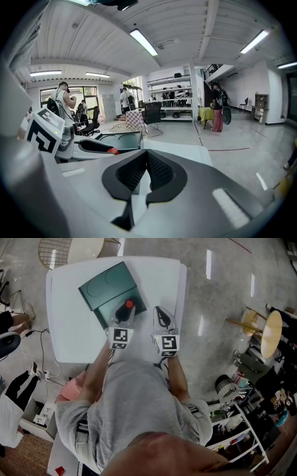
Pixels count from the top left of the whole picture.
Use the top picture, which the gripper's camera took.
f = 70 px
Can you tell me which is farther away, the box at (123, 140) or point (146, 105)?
point (146, 105)
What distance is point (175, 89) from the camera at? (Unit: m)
2.79 m
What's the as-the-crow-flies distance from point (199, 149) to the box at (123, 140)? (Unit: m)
0.36 m
